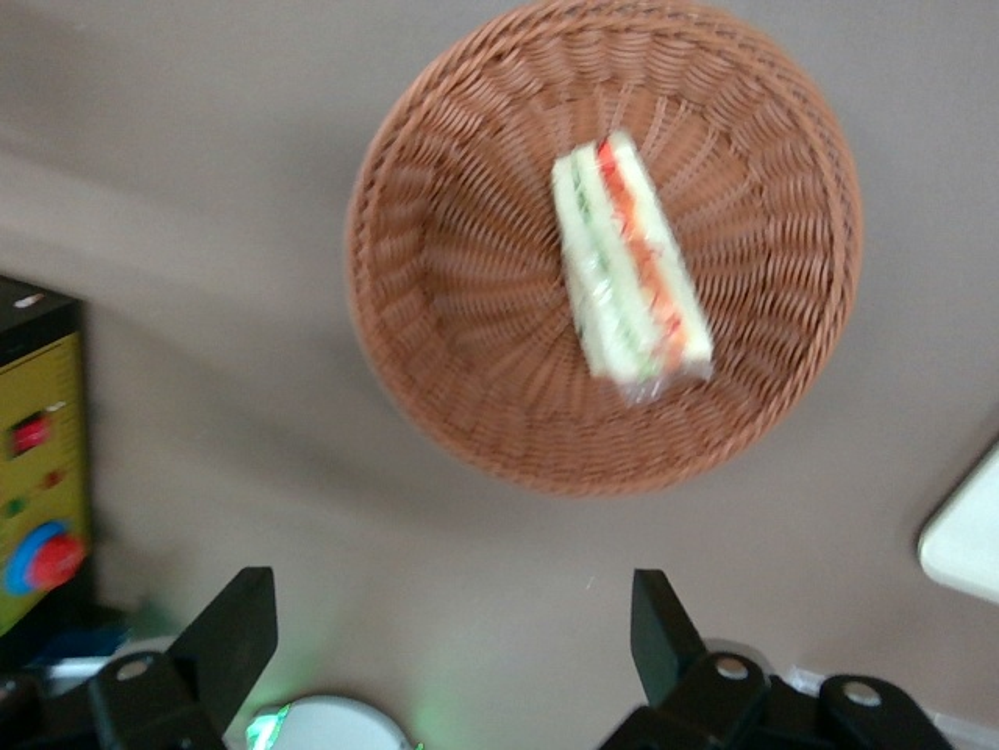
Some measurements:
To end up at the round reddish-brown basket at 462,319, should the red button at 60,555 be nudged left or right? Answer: Right.
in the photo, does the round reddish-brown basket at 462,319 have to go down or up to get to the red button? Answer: Down.
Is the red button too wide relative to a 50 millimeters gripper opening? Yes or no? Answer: No.
